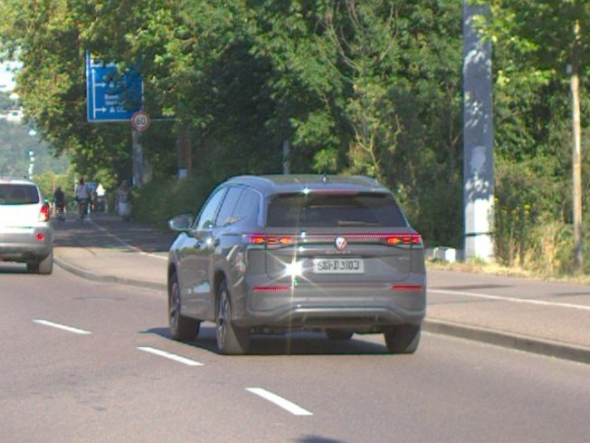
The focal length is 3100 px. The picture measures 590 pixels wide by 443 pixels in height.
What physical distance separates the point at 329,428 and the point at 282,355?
8.15 meters

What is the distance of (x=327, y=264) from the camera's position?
27429mm

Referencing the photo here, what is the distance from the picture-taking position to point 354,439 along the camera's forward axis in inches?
742

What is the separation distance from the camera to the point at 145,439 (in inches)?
742

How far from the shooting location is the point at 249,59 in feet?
221

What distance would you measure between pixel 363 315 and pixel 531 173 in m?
26.9

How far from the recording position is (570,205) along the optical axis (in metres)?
55.1

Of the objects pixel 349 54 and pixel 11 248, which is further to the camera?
pixel 349 54

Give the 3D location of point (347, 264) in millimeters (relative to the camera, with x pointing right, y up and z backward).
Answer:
(446, -367, -26778)

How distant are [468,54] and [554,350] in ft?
97.4

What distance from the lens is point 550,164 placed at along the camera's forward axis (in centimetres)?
5485

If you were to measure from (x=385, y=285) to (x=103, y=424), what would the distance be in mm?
7388

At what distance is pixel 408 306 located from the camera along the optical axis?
1066 inches

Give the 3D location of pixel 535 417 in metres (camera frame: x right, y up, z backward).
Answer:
(1.56, -1.27, -20.42)

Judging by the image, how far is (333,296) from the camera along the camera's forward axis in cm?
2697

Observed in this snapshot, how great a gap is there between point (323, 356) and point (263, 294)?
38.0 inches

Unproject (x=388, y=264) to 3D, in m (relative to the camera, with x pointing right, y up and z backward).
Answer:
(0.82, -0.38, -27.29)

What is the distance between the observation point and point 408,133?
59.3 meters

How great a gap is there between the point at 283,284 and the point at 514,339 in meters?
4.59
